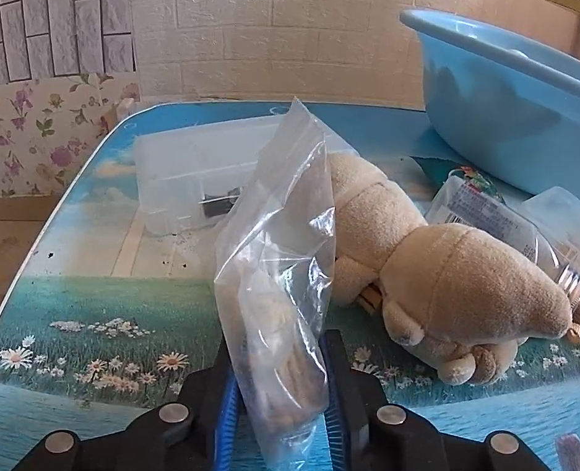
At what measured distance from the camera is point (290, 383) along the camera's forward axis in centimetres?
9.8

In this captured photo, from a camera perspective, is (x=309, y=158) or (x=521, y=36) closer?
(x=309, y=158)

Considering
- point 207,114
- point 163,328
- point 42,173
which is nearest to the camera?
point 163,328

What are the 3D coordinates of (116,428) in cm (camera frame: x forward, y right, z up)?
(10.5, -5.8, -6.4)

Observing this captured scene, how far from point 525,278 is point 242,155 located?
13.6 centimetres

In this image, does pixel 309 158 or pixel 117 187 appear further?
pixel 117 187

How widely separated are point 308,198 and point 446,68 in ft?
0.58

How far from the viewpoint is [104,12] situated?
639 millimetres

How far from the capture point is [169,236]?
0.18m

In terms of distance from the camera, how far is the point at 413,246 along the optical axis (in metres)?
0.12

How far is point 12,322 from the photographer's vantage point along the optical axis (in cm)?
13.2

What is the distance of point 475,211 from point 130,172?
0.20m

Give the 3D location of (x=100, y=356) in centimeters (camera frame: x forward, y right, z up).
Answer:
(12.6, -7.2, -4.6)

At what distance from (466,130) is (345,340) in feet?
0.59

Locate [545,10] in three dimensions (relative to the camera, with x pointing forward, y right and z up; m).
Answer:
(0.621, 0.597, 0.525)

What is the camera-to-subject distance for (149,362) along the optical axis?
0.417 ft

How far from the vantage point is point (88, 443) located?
6.6 cm

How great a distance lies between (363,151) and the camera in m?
0.26

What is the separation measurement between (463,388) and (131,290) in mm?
140

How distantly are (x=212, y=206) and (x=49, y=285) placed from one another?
8.8cm

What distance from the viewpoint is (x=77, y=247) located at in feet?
0.56

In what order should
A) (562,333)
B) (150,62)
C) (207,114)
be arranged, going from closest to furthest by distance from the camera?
1. (562,333)
2. (207,114)
3. (150,62)

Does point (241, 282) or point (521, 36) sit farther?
point (521, 36)
